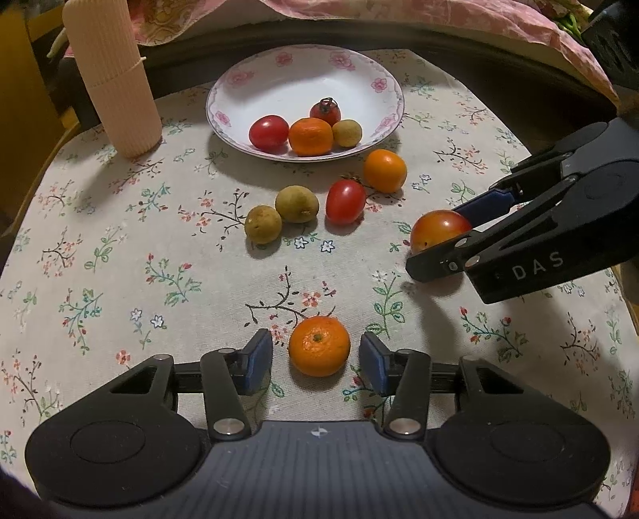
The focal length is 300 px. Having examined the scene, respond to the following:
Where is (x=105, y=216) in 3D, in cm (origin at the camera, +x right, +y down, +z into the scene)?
(-18.9, -4.6, 21.2)

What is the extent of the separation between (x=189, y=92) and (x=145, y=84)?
0.270ft

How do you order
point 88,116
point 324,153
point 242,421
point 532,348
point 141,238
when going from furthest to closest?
point 88,116, point 324,153, point 141,238, point 532,348, point 242,421

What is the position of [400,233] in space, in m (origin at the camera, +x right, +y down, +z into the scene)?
(0.059, -0.025, 0.207)

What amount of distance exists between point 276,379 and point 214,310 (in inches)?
2.27

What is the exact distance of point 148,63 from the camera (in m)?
0.251

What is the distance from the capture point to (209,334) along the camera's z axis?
0.551 feet

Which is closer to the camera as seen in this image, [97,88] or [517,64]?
[97,88]

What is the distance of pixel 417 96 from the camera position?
31.1cm

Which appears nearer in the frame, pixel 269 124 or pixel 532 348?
pixel 532 348

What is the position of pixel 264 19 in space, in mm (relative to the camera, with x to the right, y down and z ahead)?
(-63, -288, 251)

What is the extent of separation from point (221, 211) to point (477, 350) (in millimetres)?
206

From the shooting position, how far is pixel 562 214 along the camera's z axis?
0.252ft

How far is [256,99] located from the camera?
0.269 metres

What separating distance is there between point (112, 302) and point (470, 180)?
307mm

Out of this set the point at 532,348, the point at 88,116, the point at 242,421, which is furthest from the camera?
the point at 88,116

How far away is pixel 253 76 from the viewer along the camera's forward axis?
0.877 feet

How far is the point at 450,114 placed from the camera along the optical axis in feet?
0.959

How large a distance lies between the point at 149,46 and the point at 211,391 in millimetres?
337

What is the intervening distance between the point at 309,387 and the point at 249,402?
3.4cm

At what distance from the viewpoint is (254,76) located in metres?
0.268

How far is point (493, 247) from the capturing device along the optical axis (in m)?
0.100

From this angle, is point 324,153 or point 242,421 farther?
point 324,153
